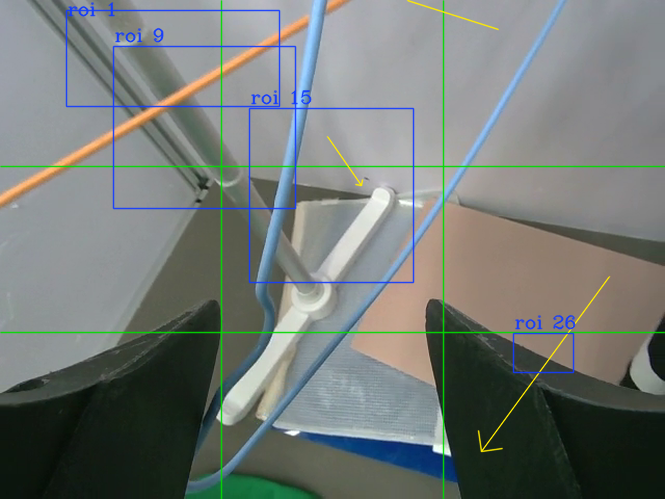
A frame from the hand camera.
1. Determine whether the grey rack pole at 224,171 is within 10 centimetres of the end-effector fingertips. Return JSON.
{"result": false}
